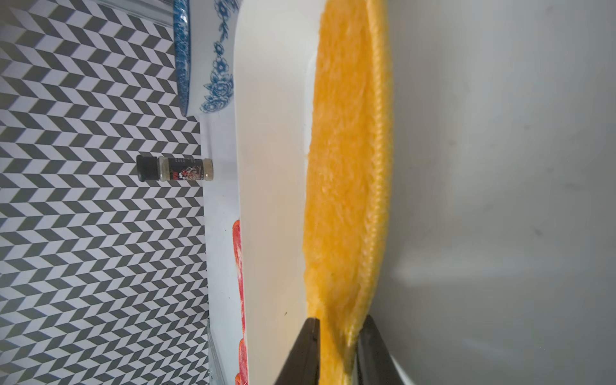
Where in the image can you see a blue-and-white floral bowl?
[200,66]

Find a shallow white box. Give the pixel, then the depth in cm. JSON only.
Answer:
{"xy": [273, 167], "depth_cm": 12.3}

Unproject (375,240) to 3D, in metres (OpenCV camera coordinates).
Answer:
(0.017, 0.012, 0.068)

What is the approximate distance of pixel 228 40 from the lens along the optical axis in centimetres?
17.4

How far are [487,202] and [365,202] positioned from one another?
0.034m

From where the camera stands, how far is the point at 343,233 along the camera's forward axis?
0.084 m

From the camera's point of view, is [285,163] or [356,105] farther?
[285,163]

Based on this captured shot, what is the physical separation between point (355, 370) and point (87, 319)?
0.697m

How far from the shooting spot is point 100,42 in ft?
1.334

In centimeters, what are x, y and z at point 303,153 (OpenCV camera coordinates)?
(-1.1, -2.7, 13.1)

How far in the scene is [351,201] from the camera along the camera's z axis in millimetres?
79

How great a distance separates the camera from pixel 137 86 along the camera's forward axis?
1.473 feet

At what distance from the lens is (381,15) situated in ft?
0.202

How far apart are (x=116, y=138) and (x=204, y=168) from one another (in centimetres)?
23.5

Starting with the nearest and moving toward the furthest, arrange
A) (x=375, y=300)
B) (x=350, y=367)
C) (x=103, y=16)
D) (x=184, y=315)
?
(x=350, y=367) < (x=375, y=300) < (x=103, y=16) < (x=184, y=315)

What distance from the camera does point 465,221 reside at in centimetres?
6.6

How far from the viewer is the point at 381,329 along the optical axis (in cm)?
10.5

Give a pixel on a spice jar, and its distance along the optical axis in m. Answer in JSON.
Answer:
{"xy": [174, 168], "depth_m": 0.356}

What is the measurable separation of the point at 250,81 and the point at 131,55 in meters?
0.522

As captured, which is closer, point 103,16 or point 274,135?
point 274,135
